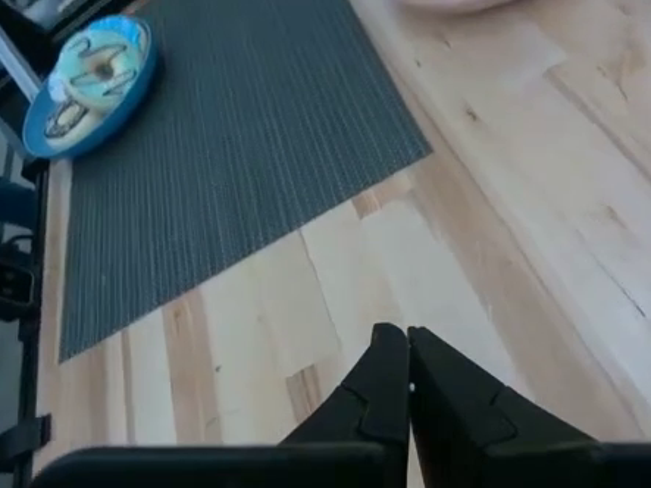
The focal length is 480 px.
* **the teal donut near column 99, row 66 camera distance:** 49.6 cm
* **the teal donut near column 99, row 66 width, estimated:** 8.3 cm
